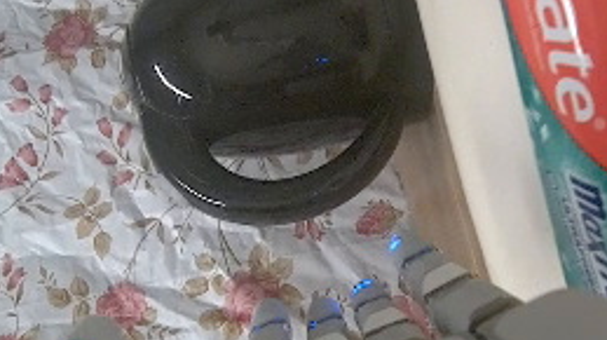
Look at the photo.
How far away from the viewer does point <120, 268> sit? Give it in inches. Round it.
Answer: About 21 inches.
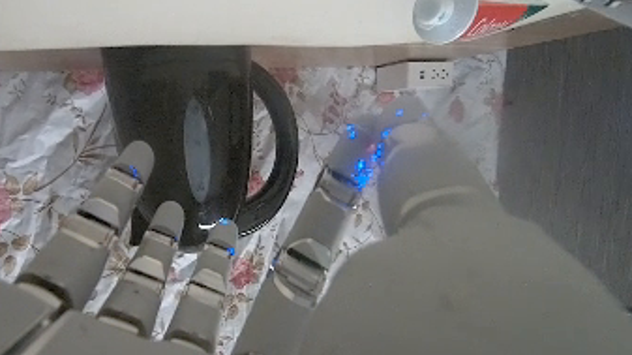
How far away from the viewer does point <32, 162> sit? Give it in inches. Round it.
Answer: About 19 inches.
